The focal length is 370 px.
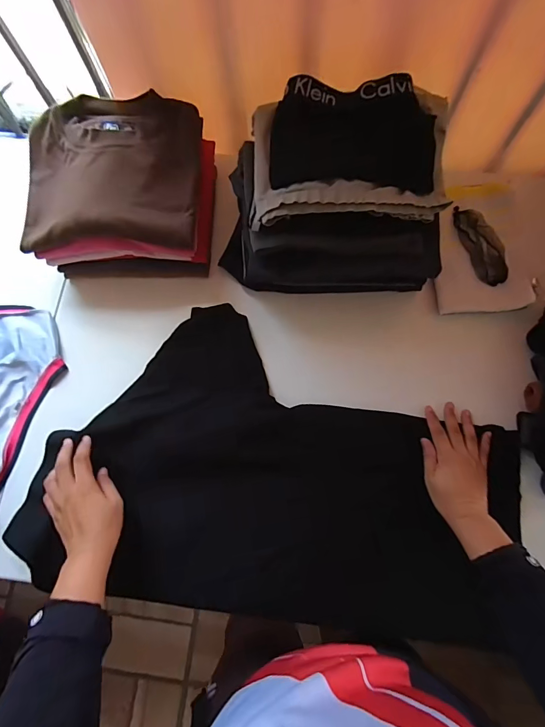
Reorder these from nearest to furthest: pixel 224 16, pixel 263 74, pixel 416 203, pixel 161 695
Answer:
pixel 416 203
pixel 224 16
pixel 263 74
pixel 161 695

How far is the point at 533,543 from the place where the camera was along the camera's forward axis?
575mm

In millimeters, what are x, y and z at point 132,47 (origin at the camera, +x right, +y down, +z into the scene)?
(-205, -465, 543)

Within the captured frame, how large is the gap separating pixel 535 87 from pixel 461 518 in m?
0.617

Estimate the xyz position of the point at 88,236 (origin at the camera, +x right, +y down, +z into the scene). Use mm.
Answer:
(-262, -182, 525)

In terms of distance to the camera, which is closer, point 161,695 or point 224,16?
point 224,16

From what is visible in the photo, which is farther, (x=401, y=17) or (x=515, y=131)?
(x=515, y=131)

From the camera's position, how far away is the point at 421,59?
50.0cm

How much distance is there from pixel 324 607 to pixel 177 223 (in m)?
0.607

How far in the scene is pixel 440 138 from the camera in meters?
0.457

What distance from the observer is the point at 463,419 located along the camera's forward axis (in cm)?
54.2

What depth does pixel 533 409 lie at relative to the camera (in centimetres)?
51.9

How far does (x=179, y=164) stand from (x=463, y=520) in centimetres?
64.3

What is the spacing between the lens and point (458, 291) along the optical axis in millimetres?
583

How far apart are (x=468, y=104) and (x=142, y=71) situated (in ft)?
1.646

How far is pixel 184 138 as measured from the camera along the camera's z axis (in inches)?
22.63

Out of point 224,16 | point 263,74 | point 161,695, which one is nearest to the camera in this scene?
point 224,16

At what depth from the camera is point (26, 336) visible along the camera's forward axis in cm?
59.5

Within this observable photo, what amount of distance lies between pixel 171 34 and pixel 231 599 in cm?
82.6

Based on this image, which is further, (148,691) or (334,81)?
(148,691)

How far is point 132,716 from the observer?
1.047 metres

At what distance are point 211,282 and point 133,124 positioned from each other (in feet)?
0.865

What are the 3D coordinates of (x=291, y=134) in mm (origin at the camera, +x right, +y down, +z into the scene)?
(26, -302, 485)
